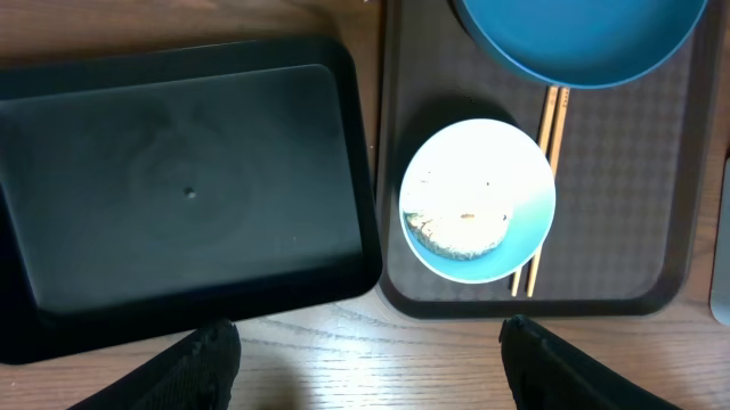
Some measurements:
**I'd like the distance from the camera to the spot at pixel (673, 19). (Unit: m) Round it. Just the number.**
0.28

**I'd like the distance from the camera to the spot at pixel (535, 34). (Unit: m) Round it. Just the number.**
0.31

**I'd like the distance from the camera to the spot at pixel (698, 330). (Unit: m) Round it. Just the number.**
0.37

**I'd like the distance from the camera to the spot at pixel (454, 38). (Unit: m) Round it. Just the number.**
0.30

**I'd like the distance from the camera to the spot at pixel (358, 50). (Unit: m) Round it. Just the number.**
0.29

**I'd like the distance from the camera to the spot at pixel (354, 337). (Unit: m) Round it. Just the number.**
0.32

